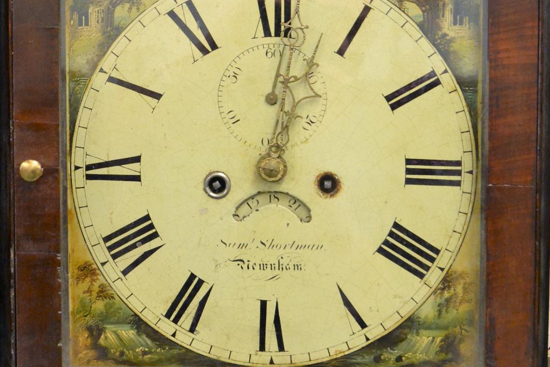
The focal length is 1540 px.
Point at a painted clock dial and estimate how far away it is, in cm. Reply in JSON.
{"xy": [272, 167], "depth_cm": 117.0}
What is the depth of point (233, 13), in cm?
117.5
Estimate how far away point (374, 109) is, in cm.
117.2
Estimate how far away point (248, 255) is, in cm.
117.6
